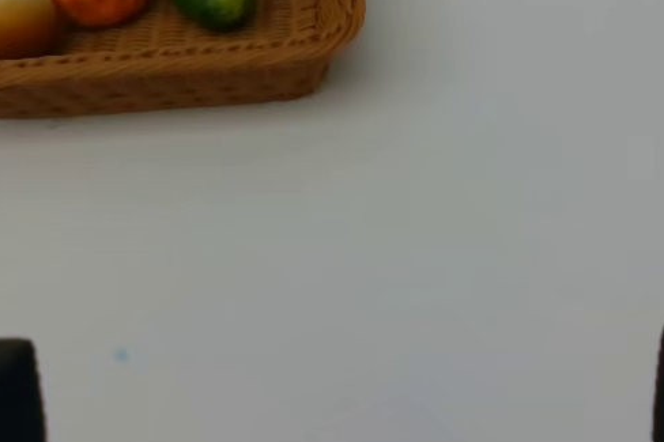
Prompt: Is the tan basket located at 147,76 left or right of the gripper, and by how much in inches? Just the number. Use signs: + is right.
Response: -4.2

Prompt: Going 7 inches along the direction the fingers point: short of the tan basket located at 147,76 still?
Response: yes

